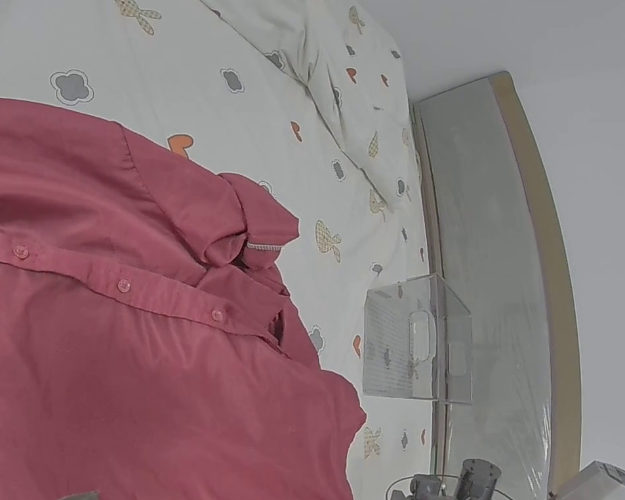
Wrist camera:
- nearer to lens (point (372,149) / point (157,135)): Point (157,135).
- spatial distance point (205,341) to point (384,323): 41 centimetres.
- line length point (24,68) to point (157,135): 16 centimetres.
- greater camera distance (point (24,68), point (508,272)): Point (508,272).
- lens-to-point (205,341) distance: 30 centimetres.
- more distant: point (407,271) or point (384,323): Point (407,271).
- straight-line distance point (372,149) to point (407,271): 34 centimetres.
